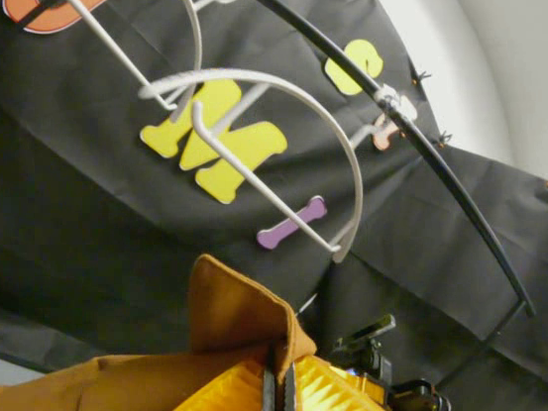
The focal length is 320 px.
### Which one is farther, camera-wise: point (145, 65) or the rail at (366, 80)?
point (145, 65)

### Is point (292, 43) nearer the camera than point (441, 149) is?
yes

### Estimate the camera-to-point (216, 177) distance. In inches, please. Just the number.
32.0

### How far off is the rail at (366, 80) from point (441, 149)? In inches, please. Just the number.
40.7

